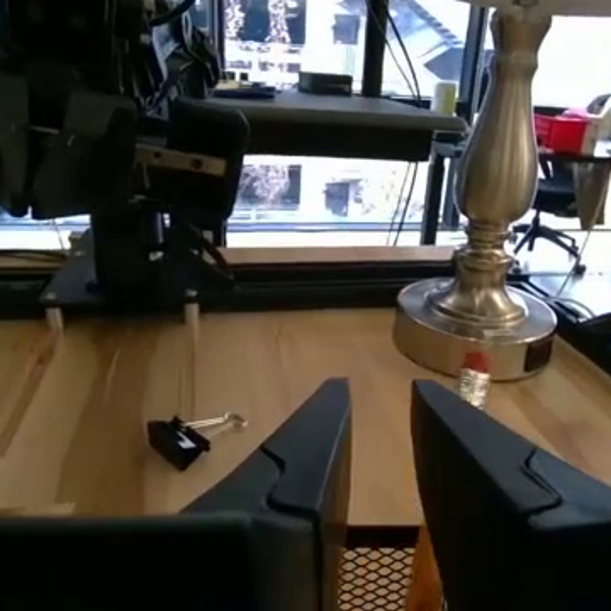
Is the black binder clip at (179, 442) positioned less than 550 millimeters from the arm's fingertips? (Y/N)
Y
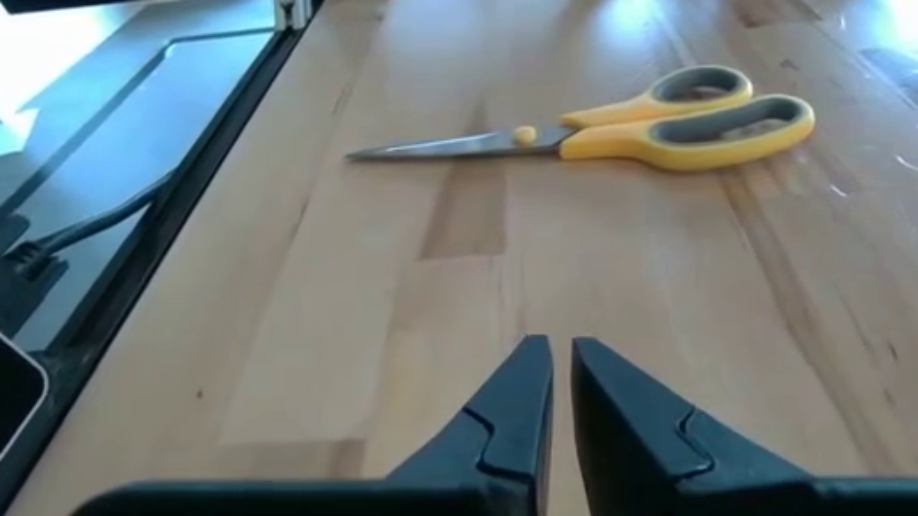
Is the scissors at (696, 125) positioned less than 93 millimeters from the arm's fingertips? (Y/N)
N
